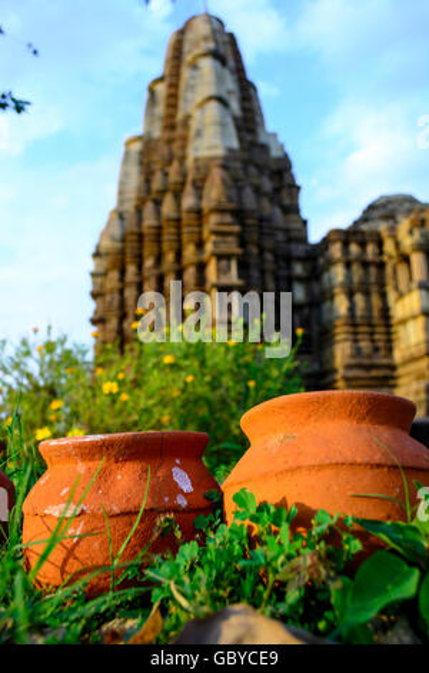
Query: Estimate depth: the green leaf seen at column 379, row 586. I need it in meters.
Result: 0.407
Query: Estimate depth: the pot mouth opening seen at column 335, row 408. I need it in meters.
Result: 0.528
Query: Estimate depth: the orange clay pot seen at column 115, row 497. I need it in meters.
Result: 0.542
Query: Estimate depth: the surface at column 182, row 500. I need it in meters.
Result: 0.557
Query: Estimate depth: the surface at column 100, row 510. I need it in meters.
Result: 0.537
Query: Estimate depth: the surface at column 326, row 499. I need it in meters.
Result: 0.487
